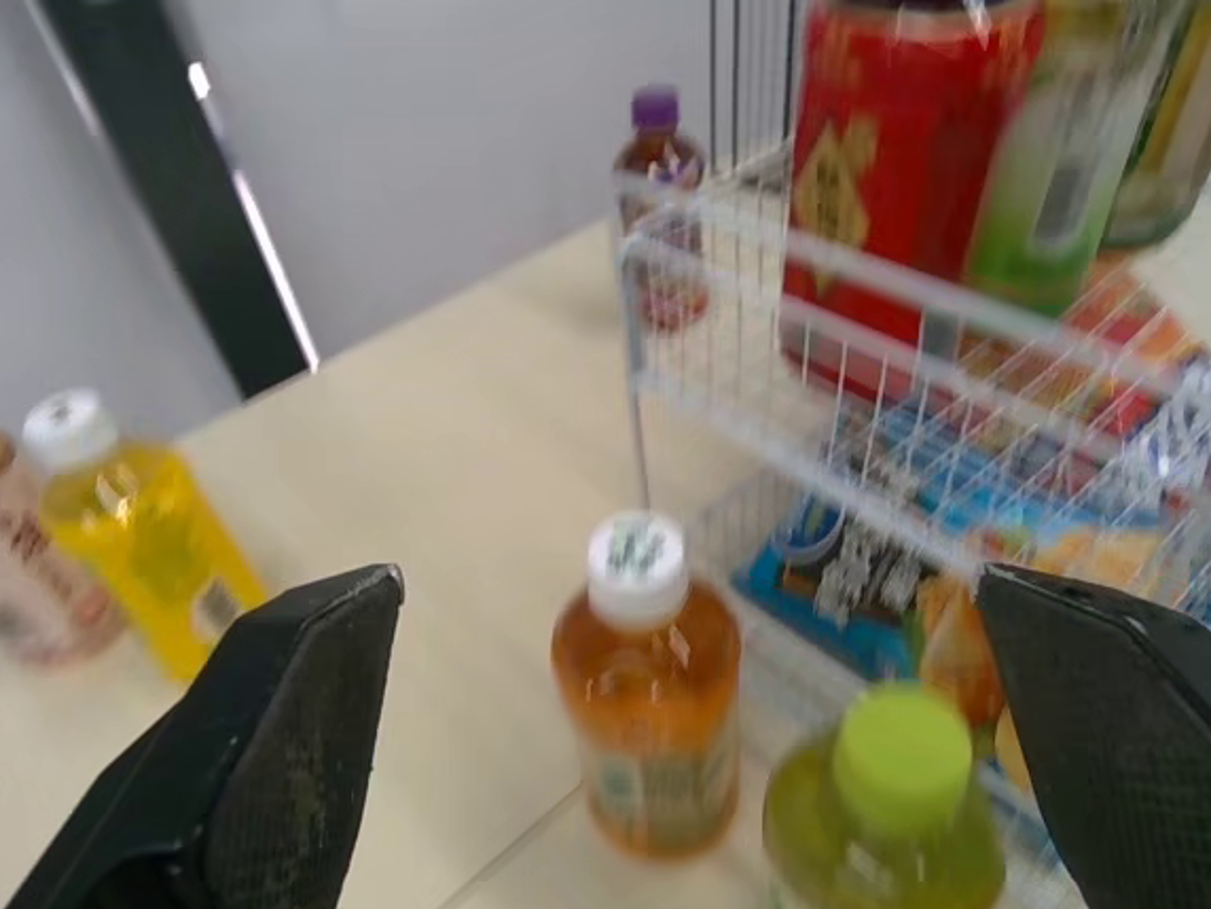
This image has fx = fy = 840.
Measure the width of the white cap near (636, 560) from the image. 2.8 centimetres
